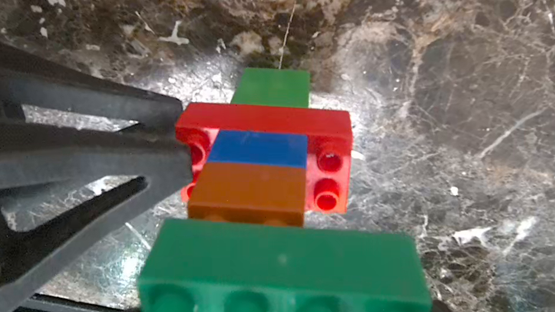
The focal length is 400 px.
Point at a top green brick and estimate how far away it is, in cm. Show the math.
Location: (269, 88)
Edges: (238, 85), (309, 89)
Span in the image = √((309 − 238)² + (89 − 85)²) = 71 px
Real span ≈ 3.1 cm
Depth = focal length × real span ÷ span in the image = 400 × 3.1 ÷ 71 = 17.5 cm
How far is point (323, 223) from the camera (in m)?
0.227
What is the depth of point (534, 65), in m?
0.183
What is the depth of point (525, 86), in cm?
18.7
